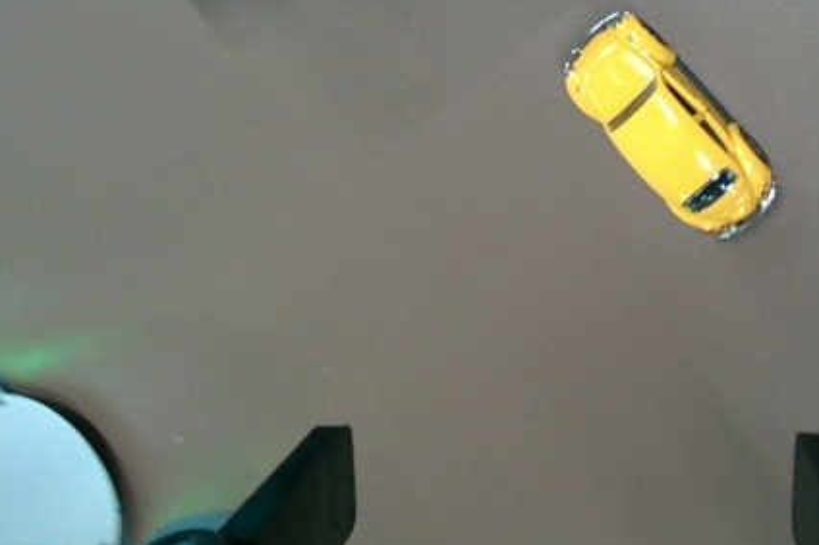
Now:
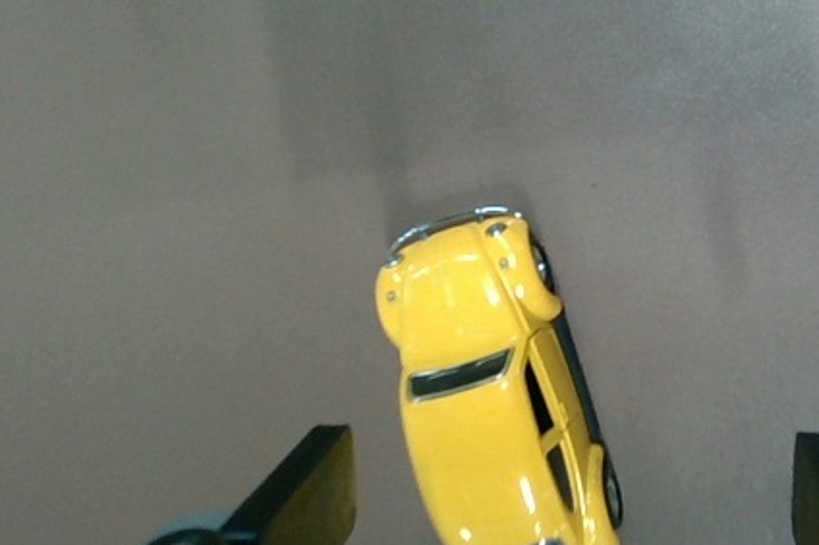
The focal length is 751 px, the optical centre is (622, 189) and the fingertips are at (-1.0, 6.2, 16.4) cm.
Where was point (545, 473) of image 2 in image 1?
[703, 135]
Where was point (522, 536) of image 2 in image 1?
[706, 176]
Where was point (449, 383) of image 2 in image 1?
[629, 113]
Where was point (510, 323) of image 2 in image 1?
[648, 68]
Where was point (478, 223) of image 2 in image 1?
[606, 27]
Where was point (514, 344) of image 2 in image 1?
[655, 77]
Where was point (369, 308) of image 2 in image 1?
[568, 107]
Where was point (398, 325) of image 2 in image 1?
[588, 101]
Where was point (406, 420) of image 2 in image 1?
[616, 142]
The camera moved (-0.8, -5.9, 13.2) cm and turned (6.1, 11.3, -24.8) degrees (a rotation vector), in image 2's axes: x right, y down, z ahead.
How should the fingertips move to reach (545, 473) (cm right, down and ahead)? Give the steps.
In image 1: (703, 135)
Lens distortion: small
Corrected for the turn = (703, 135) rotated by (-6.1, -11.3, 24.8) degrees = (557, 220)
Shift in y = 220 − 473 = -253 px
Pixels from centre = 220 − 189 = 31 px
Depth = (focal length × move down − pixels from centre × move ahead) / shift = (751 × (-5.9) − 31 × 13.2) / (-253) = (-4430.9 − 409.2) / (-253) = -4840.1 / (-253) = 19.1 cm
Right of the camera = (x − centre x) × depth / focal length = (545 − 622) × 19.1 / 751 = -2.0 cm
Down from the camera = (y − centre y) × depth / focal length = (473 − 189) × 19.1 / 751 = 7.2 cm
From the fingertips = (right, down, depth) − fingertips = (-2.0, 7.2, 19.1) − (-1.0, 6.2, 16.4) = (-1.0, 1.0, 2.7) cm
If I closed now, would that point be between the fingertips? no
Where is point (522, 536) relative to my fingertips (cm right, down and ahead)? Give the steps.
In image 1: (706, 176)
Lens distortion: small
Corrected for the turn = (706, 176) rotated by (-6.1, -11.3, 24.8) degrees = (542, 259)
Shift in y = 259 − 536 = -277 px
Pixels from centre = 259 − 189 = 70 px
Depth = (focal length × move down − pixels from centre × move ahead) / shift = (751 × (-5.9) − 70 × 13.2) / (-277) = (-4430.9 − 924) / (-277) = -5354.9 / (-277) = 19.3 cm
Right of the camera = (x − centre x) × depth / focal length = (522 − 622) × 19.3 / 751 = -2.6 cm
Down from the camera = (y − centre y) × depth / focal length = (536 − 189) × 19.3 / 751 = 8.9 cm
From the fingertips = (right, down, depth) − fingertips = (-2.6, 8.9, 19.3) − (-1.0, 6.2, 16.4) = (-1.6, 2.7, 2.9) cm
If I closed now, would that point be between the fingertips? no
